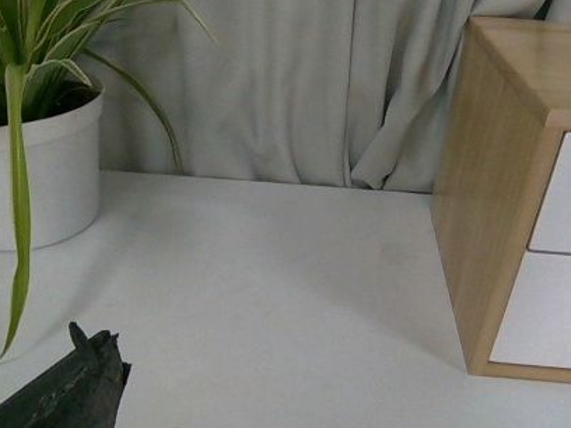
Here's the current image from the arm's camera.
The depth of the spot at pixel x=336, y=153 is 65 cm.
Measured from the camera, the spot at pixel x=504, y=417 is 38 cm away.
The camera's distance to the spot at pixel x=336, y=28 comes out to 56 cm.
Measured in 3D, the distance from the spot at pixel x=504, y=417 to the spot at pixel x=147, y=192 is 44 cm.
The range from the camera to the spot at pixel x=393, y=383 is 41 cm.
